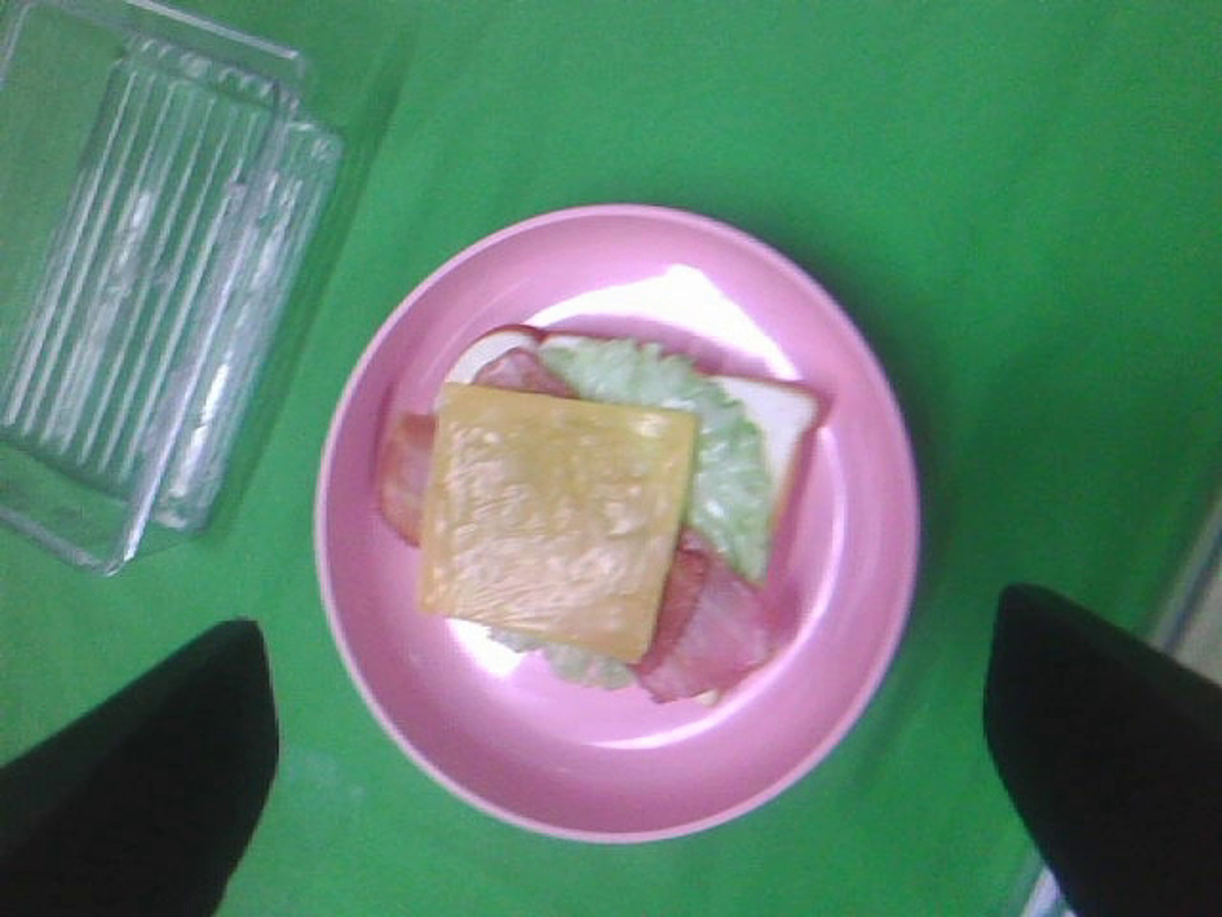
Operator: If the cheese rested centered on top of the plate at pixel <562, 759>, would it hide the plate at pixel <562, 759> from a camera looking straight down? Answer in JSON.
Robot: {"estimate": "no"}
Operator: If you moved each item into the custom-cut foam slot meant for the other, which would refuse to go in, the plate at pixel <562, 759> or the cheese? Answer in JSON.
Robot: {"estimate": "the plate"}
